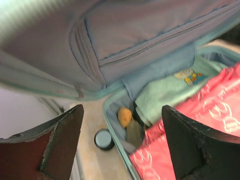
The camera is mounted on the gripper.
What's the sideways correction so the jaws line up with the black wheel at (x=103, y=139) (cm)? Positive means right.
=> -5.6
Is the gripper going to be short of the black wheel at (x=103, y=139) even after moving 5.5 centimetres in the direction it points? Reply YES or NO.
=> YES.
